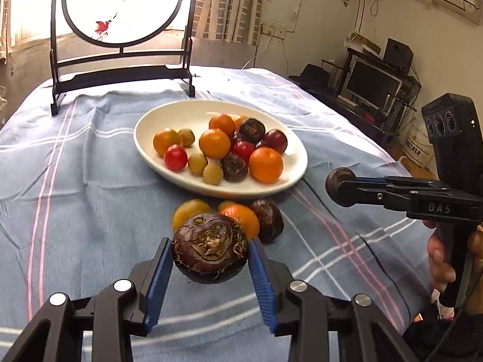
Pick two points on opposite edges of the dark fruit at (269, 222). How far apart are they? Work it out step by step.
Actual size ≈ 4.1 cm
Opposite edges: (261, 199), (275, 239)
Size in the image = √((275 − 261)² + (239 − 199)²) = 42 px
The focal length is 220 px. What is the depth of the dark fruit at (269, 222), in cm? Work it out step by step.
Depth = focal length × actual size ÷ size in the image = 220 × 4.1 ÷ 42 = 21.5 cm
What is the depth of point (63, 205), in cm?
21.9
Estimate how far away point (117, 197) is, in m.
0.238
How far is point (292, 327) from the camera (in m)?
0.062
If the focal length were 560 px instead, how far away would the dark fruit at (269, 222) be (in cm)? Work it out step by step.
Depth = focal length × actual size ÷ size in the image = 560 × 4.1 ÷ 42 = 54.7 cm
